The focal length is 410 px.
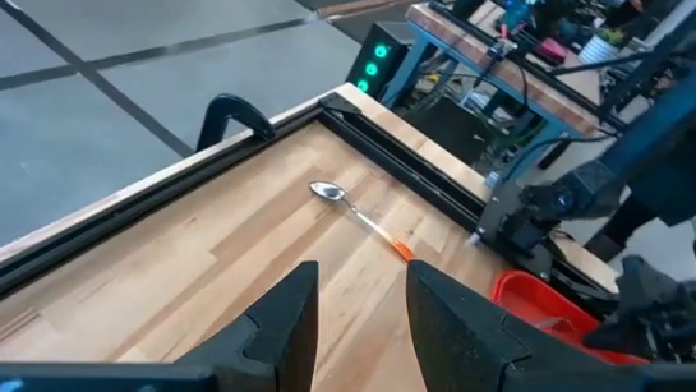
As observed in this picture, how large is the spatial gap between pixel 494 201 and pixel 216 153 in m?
0.443

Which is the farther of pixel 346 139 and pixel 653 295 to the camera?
pixel 346 139

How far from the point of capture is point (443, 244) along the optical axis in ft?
1.964

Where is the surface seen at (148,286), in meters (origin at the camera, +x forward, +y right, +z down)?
(0.367, -0.183, 0.083)

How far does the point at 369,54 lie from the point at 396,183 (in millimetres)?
1979

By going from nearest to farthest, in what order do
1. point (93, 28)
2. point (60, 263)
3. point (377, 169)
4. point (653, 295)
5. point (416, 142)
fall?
point (60, 263) → point (653, 295) → point (377, 169) → point (416, 142) → point (93, 28)

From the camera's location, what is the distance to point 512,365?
0.058 meters

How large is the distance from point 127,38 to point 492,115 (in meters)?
2.117

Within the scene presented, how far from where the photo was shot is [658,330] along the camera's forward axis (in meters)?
0.456

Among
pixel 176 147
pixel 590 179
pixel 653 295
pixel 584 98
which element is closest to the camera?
pixel 653 295

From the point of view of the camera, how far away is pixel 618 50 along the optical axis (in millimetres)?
2006

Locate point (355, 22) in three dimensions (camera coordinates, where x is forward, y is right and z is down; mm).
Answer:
(3684, 62, -1525)

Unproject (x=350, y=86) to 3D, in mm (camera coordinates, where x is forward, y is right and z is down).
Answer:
(835, 4, -219)

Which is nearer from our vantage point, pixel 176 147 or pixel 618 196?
pixel 618 196

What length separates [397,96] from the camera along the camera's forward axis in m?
1.692

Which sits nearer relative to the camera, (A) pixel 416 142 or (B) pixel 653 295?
(B) pixel 653 295

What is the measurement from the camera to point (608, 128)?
144.3cm

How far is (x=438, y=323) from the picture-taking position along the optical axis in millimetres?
83

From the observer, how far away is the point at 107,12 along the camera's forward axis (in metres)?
2.267

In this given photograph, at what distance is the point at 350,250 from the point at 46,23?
2270mm

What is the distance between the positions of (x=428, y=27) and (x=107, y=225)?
1.412 m

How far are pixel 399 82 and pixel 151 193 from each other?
54.38 inches

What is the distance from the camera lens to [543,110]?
1452mm
